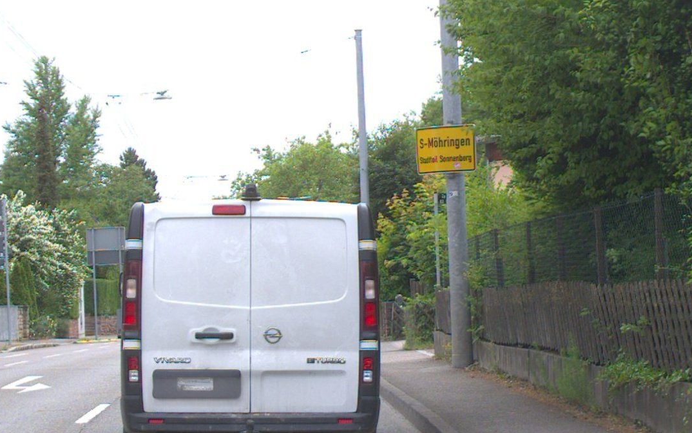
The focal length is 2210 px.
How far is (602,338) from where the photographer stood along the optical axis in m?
19.5

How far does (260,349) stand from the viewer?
14.9 meters

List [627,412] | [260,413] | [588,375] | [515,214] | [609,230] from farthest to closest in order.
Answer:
[515,214] > [609,230] > [588,375] > [627,412] > [260,413]

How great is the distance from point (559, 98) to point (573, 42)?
1610 mm

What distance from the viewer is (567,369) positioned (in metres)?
21.8

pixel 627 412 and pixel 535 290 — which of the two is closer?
pixel 627 412

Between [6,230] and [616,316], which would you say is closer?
[616,316]

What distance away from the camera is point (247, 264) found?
14.9 metres

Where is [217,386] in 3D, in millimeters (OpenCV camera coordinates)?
(-865, 1136, 14782)

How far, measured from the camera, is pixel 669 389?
52.4 ft

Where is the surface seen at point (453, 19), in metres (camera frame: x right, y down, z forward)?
(1.02, -1.86, 21.06)

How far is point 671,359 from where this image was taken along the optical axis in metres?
16.3

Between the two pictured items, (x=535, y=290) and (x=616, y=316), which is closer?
(x=616, y=316)

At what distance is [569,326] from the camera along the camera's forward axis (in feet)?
71.5

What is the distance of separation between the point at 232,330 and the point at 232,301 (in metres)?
0.20

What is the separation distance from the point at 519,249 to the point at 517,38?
20.6 ft

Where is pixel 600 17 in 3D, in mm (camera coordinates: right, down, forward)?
(1941, -1506, 16931)

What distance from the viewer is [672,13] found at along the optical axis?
1547 cm

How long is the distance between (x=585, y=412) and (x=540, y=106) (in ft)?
10.3

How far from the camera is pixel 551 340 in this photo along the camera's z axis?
76.5 feet

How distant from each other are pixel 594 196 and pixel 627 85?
19.7 feet

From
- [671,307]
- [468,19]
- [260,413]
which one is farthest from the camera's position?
[468,19]

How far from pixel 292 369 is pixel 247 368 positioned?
0.30 meters
